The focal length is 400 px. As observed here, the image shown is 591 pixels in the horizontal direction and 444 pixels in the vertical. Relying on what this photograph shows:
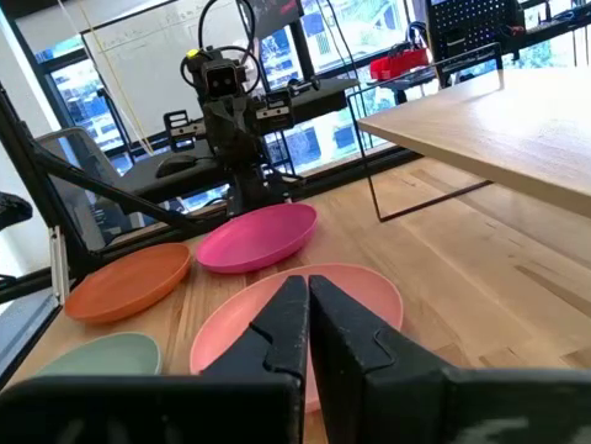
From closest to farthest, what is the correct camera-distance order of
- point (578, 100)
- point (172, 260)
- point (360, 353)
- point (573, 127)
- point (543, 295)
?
point (360, 353) → point (573, 127) → point (578, 100) → point (543, 295) → point (172, 260)

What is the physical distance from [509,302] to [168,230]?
62.0 cm

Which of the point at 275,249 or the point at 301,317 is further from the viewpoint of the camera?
the point at 275,249

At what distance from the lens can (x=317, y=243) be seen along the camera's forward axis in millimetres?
571

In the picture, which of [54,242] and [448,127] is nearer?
[448,127]

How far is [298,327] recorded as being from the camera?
0.073m

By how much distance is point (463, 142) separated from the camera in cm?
30.5

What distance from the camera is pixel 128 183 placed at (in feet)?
3.795

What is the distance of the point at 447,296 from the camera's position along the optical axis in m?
0.384

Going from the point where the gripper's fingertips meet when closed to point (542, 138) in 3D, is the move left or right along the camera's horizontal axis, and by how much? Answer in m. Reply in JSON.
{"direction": "right", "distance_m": 0.152}

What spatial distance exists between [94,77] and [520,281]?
3685 millimetres

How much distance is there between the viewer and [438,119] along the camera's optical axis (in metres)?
0.392

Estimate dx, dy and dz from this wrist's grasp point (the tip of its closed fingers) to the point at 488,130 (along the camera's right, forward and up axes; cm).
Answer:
(14.2, 20.2, 8.9)

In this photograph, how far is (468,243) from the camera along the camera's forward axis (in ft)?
1.496

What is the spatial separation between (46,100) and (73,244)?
3280mm

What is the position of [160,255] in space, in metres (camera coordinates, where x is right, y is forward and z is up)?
(-0.231, 0.671, -0.058)

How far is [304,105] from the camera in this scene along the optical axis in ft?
3.462

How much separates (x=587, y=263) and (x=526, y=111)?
15.3 centimetres

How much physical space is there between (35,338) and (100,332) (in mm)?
132

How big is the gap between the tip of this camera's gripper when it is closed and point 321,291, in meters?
0.018

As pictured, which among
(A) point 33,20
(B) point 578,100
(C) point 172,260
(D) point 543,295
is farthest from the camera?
(A) point 33,20

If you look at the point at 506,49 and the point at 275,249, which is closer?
the point at 275,249

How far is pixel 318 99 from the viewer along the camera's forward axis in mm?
1054

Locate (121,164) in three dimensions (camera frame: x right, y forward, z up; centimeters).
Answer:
(-157.5, 350.7, 51.7)

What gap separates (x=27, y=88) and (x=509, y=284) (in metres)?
3.821

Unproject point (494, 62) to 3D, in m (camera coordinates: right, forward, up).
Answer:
(1.181, 2.447, 0.952)

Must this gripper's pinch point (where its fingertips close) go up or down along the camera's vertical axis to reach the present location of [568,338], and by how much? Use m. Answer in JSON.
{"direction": "down", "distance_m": 0.066}
